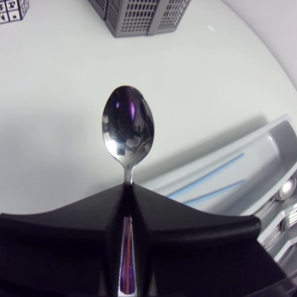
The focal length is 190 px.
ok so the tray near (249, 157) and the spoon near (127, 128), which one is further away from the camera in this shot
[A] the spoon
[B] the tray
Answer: [B]
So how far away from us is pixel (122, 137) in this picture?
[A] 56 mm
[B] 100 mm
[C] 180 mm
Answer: [B]
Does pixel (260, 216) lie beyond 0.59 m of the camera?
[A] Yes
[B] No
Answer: [B]
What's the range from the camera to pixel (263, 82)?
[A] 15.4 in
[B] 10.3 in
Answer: [A]
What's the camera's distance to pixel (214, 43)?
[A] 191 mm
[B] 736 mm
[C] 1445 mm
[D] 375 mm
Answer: [D]
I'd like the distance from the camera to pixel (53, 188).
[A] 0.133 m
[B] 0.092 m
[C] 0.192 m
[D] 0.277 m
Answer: [C]
